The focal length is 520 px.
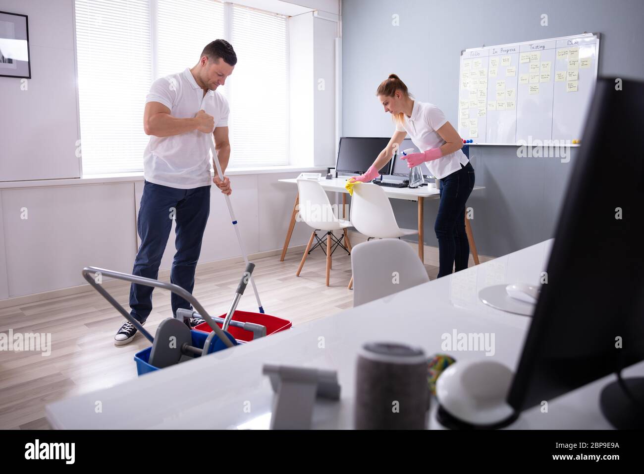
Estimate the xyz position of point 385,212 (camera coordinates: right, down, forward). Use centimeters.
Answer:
(43, -17, 355)

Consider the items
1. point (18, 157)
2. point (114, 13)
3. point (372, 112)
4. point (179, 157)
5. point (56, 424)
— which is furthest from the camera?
point (372, 112)

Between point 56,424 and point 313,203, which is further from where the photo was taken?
point 313,203

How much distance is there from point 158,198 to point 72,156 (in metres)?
1.21

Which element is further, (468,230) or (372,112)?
(372,112)

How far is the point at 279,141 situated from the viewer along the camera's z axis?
527 cm

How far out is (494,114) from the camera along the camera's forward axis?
404cm

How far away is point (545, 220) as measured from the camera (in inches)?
153

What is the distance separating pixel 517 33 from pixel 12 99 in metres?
3.48

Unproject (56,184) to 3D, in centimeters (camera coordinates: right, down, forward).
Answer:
(-174, -34, 339)

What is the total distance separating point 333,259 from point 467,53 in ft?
6.79

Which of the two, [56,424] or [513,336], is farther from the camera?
[513,336]

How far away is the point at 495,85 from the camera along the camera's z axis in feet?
13.1

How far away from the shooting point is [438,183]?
13.2ft

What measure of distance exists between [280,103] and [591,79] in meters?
2.84

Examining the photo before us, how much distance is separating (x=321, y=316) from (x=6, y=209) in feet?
6.75

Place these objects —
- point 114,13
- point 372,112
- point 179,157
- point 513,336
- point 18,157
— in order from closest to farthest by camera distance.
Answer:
point 513,336 → point 179,157 → point 18,157 → point 114,13 → point 372,112

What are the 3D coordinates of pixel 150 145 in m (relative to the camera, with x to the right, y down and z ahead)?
(-0.90, -0.48, 2.72)

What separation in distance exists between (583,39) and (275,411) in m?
3.74

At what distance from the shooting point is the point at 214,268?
4363 millimetres

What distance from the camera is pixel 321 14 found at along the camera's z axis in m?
4.93

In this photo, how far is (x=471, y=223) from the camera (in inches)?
170

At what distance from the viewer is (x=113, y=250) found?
12.3ft
